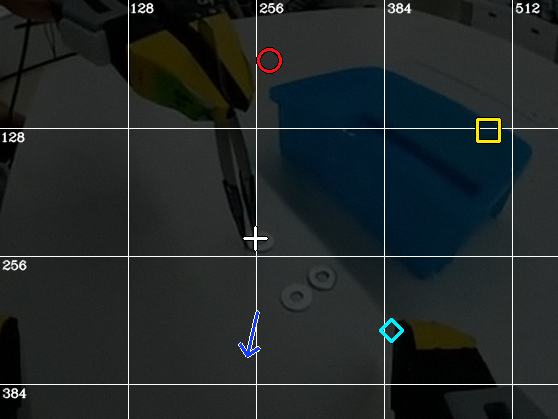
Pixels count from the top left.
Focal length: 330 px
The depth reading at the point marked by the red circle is 449 mm.
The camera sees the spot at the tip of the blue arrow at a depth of 139 mm.
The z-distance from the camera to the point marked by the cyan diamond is 149 mm.
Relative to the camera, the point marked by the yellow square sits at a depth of 203 mm.
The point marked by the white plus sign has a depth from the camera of 188 mm.
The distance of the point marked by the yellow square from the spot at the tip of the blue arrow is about 215 mm.
